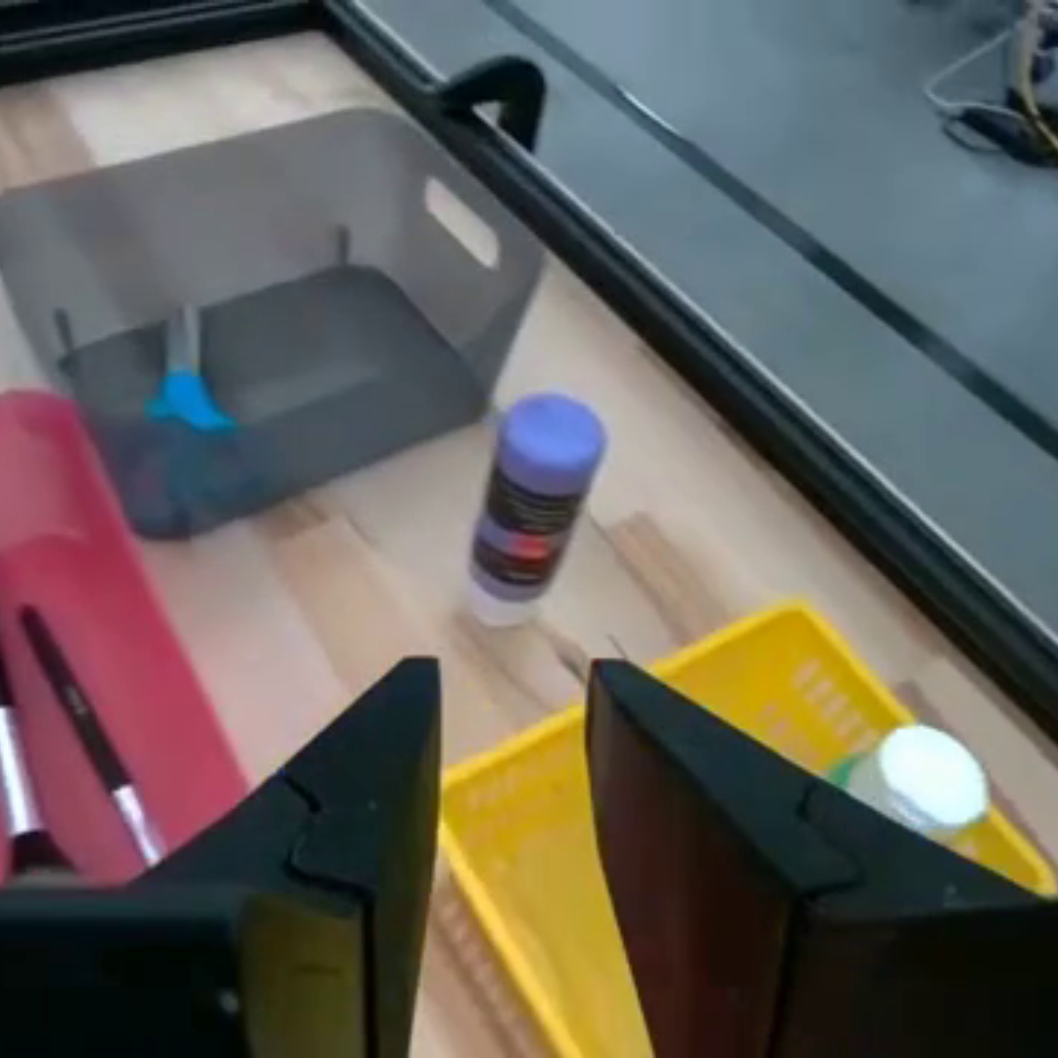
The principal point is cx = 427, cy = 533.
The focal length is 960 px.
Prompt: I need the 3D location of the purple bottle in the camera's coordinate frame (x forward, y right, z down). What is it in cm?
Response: (31.0, 3.5, -0.9)

